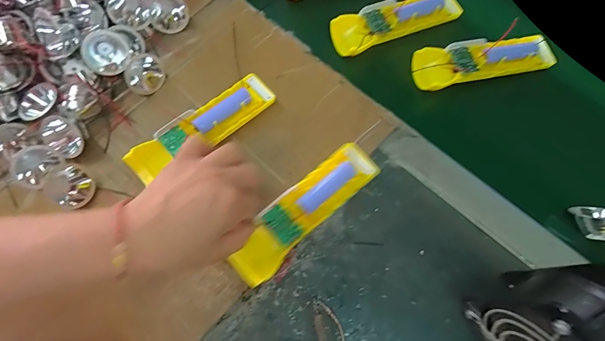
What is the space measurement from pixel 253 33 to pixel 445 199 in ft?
0.937

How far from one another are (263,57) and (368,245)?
24.0 centimetres

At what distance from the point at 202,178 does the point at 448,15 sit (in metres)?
0.345

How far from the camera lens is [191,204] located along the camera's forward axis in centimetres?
24.3

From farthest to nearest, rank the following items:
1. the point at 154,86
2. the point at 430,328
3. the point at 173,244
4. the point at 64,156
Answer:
the point at 154,86, the point at 64,156, the point at 430,328, the point at 173,244

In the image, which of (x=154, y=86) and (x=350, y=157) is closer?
(x=350, y=157)

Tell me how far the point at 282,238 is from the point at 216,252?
0.215 feet

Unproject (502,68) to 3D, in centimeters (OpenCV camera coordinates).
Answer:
(21.8, -11.2, 38.4)

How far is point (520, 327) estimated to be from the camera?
0.244 metres

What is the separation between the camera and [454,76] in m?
0.383

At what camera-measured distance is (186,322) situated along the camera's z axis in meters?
0.324

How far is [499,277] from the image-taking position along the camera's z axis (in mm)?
323

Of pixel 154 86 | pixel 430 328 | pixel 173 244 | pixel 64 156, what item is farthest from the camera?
pixel 154 86

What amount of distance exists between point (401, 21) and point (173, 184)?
1.030ft

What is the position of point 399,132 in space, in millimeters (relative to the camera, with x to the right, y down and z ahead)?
(105, -41, 378)

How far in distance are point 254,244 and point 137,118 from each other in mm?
204

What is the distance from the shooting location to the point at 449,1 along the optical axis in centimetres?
40.8

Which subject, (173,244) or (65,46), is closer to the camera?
(173,244)

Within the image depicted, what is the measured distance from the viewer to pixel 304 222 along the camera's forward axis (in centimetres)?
31.7

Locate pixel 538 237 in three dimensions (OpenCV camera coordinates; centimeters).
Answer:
(22.7, 6.4, 33.7)

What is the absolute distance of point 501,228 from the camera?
0.345m

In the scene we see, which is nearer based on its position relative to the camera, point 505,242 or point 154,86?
point 505,242

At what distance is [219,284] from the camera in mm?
335
